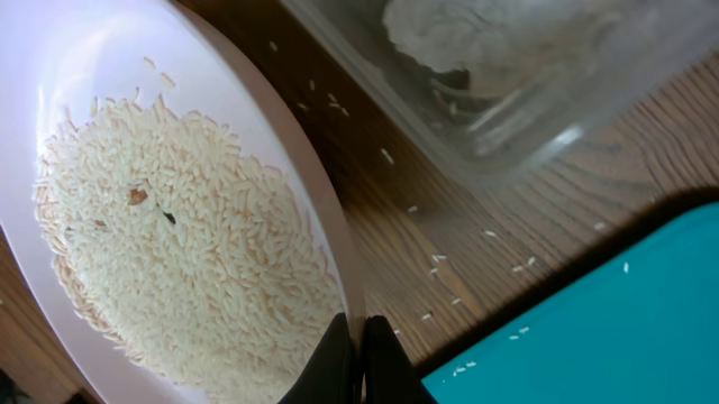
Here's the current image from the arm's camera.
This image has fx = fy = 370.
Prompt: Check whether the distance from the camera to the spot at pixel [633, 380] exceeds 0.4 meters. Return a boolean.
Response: false

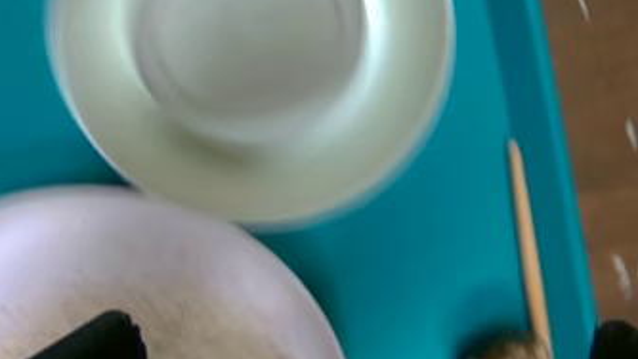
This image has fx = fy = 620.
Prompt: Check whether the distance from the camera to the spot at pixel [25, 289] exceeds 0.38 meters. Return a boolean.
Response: false

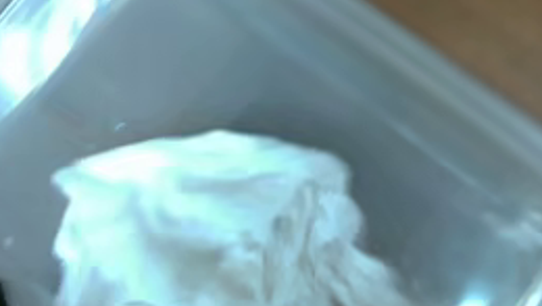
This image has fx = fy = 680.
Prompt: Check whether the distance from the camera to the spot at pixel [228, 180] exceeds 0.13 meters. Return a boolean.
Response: true

